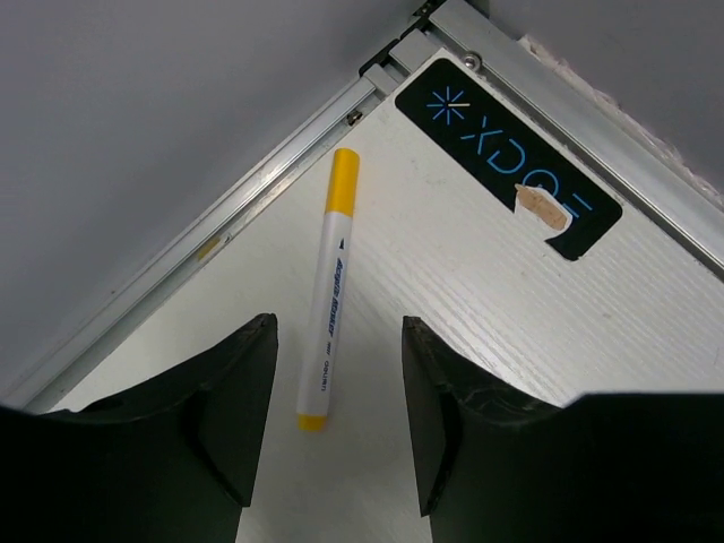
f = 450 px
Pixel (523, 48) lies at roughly 235 millimeters from the camera.
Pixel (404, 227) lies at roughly 200 millimeters from the camera.
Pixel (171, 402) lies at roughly 76 millimeters from the camera.
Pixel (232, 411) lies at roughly 99 millimeters from the camera.
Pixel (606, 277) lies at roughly 188 millimeters from the camera.
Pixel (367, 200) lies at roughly 205 millimeters from the camera.
